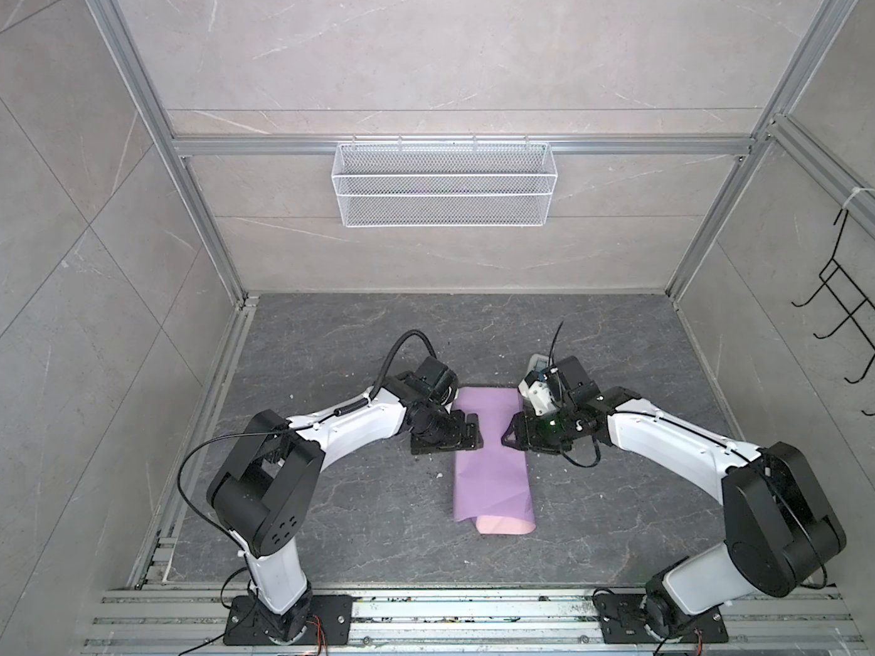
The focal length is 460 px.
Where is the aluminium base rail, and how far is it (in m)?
(559, 628), 0.746 m
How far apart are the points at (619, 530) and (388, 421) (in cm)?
52.6
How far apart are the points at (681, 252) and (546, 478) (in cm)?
69.4
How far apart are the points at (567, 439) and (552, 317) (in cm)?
48.3
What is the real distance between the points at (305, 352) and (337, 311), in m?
0.15
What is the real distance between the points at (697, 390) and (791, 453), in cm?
61.8
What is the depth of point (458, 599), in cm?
78.3
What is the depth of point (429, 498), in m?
0.89
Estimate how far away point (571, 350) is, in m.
1.11
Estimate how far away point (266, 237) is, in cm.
111.9
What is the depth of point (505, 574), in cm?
79.8
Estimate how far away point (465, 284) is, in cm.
125.5
